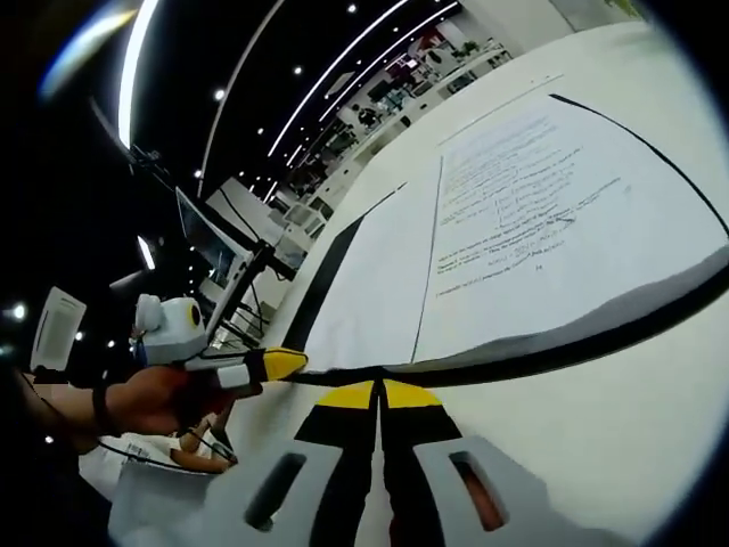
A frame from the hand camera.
Question: Depth estimate for the spot at 362,104, please. (Unit: m) No need to be exact. Leave out the unit.
Answer: 4.89

Question: What is the depth value of the spot at 340,328, in m? No need to be exact. Leave out the unit.
Answer: 0.23

Question: what is distance of the spot at 213,115 to the camera
(Unit: m) No need to be exact. Leave out the unit.
Answer: 2.21

Question: What's the distance from my viewpoint to the spot at 305,95, in m? No need to be exact. Leave out the unit.
Answer: 3.98

Question: Say whether the spot at 565,189 sits closer to the lens than the spot at 312,377 does. Yes or no?
Answer: yes

Question: Let me know the depth of the spot at 535,184. (Unit: m) No need to be exact. Leave out the unit.
Answer: 0.12

Question: how far is the spot at 535,184 from the spot at 340,328 in real life
(Unit: m) No need to be exact. Leave out the unit.
Answer: 0.21

